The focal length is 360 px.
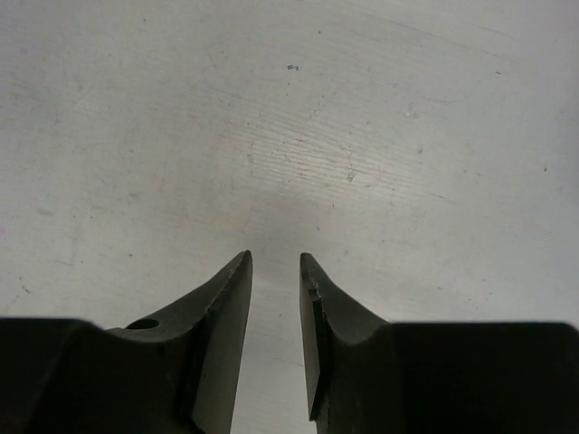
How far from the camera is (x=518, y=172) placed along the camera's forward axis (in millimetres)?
227

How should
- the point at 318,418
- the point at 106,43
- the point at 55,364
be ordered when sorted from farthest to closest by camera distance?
1. the point at 106,43
2. the point at 318,418
3. the point at 55,364

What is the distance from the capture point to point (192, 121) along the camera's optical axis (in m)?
0.225

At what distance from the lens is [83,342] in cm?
3.4

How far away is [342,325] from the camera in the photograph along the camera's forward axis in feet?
0.250

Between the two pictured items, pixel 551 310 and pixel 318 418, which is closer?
pixel 318 418

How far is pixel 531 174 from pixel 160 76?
0.246 metres

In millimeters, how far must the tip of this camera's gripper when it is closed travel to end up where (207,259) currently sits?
95

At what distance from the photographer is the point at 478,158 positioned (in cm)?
22.6

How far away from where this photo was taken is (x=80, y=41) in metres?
0.220

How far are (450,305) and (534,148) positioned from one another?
0.375 feet

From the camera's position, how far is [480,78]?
22.2cm

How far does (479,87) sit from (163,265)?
23.4cm

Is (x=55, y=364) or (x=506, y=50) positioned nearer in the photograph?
(x=55, y=364)

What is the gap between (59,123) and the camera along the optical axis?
22.4cm

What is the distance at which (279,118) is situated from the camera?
0.225 meters

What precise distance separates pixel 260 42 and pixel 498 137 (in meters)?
0.164

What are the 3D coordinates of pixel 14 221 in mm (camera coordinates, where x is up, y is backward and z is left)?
(1, -229, 180)

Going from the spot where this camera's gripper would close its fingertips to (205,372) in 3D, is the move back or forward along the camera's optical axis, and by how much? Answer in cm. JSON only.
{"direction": "back", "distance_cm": 7.9}

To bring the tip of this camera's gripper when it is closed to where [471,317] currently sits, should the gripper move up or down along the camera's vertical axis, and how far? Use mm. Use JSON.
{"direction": "down", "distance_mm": 47}

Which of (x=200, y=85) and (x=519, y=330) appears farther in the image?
(x=200, y=85)

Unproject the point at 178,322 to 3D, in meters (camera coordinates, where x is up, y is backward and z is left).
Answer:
(-0.022, -0.078, 0.024)

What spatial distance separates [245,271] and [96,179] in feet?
0.492

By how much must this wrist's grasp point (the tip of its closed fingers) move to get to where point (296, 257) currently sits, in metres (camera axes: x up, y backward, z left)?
(-0.006, -0.082, -0.011)

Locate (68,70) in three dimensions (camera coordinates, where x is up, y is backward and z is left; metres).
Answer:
(0.096, -0.221, 0.140)

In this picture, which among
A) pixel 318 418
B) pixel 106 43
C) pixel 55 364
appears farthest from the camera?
pixel 106 43

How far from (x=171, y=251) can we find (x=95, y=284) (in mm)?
56
